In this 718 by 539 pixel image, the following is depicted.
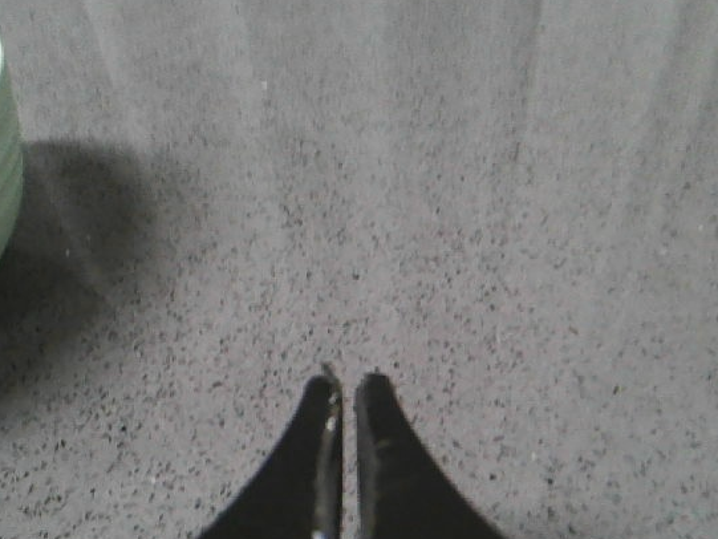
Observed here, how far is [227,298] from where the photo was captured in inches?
10.77

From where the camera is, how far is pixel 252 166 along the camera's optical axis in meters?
0.340

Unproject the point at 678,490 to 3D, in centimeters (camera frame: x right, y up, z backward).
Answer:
(9.8, -6.7, -20.6)

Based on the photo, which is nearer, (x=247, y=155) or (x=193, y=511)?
(x=193, y=511)

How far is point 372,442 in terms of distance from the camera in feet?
0.292

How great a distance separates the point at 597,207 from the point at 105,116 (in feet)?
0.927

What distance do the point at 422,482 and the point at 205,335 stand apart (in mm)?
192

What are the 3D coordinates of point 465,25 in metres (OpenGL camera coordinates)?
(0.073, 0.169, -0.448)

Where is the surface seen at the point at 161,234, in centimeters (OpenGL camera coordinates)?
(-9.4, 1.7, -30.5)

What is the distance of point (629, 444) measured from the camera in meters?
0.218

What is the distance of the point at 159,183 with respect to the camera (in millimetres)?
334

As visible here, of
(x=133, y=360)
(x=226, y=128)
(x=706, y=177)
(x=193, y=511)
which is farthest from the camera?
(x=226, y=128)

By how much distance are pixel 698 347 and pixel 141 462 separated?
20.2cm

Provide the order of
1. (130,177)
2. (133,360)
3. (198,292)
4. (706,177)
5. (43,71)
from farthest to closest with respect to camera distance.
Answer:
(43,71) > (130,177) > (706,177) > (198,292) > (133,360)

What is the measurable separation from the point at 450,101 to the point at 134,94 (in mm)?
196

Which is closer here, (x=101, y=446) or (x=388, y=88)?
(x=101, y=446)

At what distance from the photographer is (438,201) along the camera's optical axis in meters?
0.312

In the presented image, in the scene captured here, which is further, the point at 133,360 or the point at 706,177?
the point at 706,177

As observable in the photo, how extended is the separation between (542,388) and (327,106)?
21.7 cm

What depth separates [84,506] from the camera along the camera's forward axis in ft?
0.690

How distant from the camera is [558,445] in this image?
21.9 cm

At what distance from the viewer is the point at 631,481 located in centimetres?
20.9

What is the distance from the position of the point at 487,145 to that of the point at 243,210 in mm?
133
